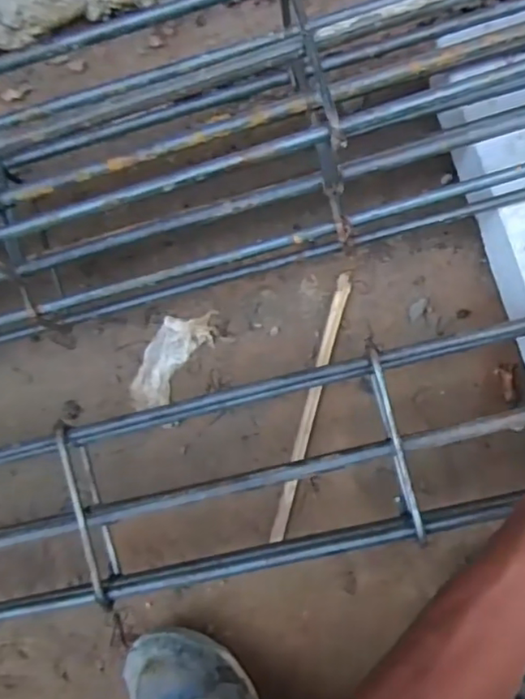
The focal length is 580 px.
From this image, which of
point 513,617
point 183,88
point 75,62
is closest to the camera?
point 513,617

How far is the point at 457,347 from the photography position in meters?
0.402

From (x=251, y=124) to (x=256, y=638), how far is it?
448 millimetres

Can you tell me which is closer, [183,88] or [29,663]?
[183,88]

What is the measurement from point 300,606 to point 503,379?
28.3 centimetres

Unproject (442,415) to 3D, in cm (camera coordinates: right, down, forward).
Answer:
(16.9, 6.3, 53.1)

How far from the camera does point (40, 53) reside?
1.324ft

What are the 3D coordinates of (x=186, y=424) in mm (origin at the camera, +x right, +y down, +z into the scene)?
(-73, 74, 564)

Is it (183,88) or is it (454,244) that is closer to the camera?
(183,88)

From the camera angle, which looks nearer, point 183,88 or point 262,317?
point 183,88

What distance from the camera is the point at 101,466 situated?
57.7 cm

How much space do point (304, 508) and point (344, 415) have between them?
3.75 inches

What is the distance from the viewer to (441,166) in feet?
1.821

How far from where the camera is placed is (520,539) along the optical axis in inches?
12.00

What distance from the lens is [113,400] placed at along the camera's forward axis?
58.3 cm

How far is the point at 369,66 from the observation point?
0.581 metres

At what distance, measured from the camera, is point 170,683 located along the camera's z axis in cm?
48.3

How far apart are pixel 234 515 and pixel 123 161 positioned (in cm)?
32.9

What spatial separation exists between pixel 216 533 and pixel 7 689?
0.262 metres

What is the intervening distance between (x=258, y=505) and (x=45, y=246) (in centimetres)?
31.0

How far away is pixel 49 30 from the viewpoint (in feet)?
1.557

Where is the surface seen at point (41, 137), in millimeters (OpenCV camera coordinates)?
(-139, -134, 384)

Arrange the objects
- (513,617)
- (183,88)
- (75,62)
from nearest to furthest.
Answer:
(513,617), (183,88), (75,62)
